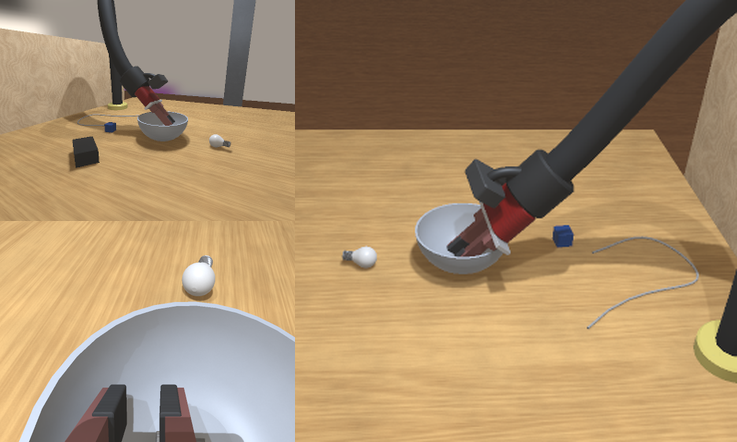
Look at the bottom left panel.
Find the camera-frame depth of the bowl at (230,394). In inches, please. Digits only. 5.0
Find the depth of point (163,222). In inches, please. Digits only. 10.6
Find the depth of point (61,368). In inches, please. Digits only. 3.3
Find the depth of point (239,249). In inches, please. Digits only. 9.6
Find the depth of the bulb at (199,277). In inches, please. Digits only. 6.6
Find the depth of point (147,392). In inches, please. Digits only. 5.0
